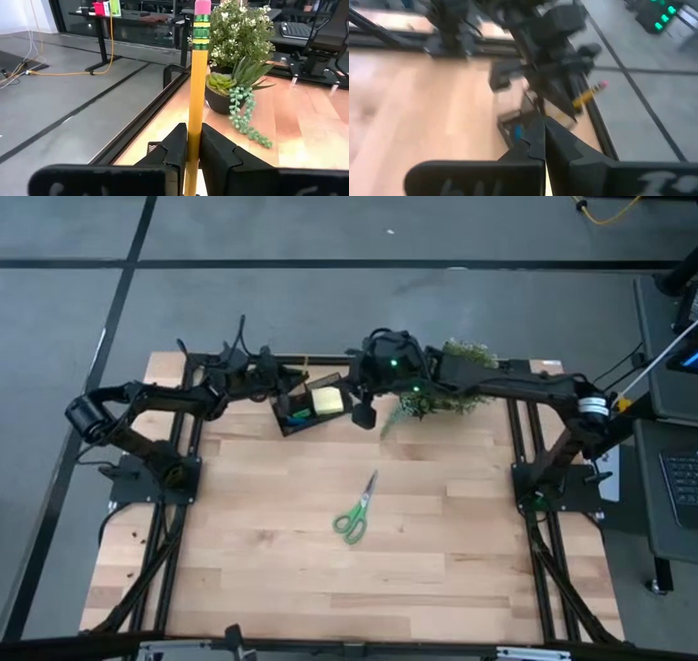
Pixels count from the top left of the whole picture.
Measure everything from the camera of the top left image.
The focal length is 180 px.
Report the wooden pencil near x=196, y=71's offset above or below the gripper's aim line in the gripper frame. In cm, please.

Seen from the wrist camera, the wooden pencil near x=196, y=71 sits off the gripper axis vertically, at 4.0 centimeters up.

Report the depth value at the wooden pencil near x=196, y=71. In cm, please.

The photo places the wooden pencil near x=196, y=71 at a depth of 8.3 centimeters.

